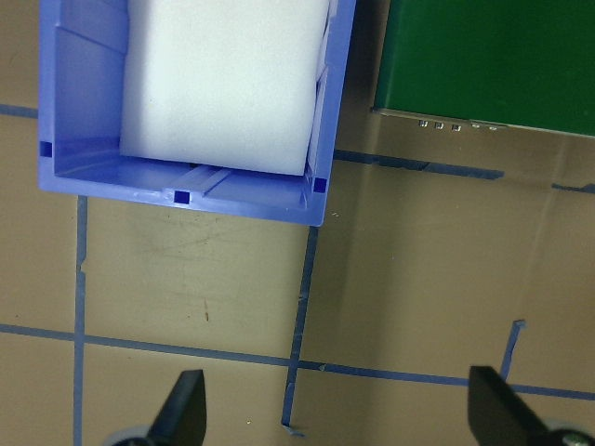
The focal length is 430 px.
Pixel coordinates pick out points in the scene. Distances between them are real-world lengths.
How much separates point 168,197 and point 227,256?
169 millimetres

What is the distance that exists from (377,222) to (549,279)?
197mm

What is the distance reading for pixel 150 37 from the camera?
0.371 m

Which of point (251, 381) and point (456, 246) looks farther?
point (251, 381)

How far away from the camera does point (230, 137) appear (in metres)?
0.390

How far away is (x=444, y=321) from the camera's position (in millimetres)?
473

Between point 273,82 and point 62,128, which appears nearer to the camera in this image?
point 62,128

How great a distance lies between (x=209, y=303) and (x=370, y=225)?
0.634ft

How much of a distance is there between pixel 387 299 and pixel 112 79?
34.1cm

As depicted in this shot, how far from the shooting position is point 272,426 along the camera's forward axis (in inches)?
19.98

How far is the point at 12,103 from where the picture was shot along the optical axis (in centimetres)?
41.9

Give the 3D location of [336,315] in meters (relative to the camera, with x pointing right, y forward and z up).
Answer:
(0.038, 0.472, -0.101)

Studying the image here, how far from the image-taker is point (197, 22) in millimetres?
369

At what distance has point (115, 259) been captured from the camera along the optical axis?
458 millimetres

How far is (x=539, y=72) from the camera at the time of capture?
13.48 inches

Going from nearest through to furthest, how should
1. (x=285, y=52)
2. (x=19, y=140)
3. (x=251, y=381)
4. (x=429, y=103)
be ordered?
(x=429, y=103) → (x=285, y=52) → (x=19, y=140) → (x=251, y=381)

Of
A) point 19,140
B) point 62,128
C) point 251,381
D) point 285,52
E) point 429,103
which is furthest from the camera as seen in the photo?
point 251,381

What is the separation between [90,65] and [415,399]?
0.467 metres

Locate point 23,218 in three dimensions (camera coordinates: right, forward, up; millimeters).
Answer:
(-290, 448, 5)

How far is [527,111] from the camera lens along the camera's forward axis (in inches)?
13.75

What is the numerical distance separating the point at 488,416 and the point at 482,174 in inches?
13.75

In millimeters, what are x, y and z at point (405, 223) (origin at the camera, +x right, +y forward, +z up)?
(108, 446, 0)

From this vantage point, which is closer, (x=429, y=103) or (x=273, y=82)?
(x=429, y=103)
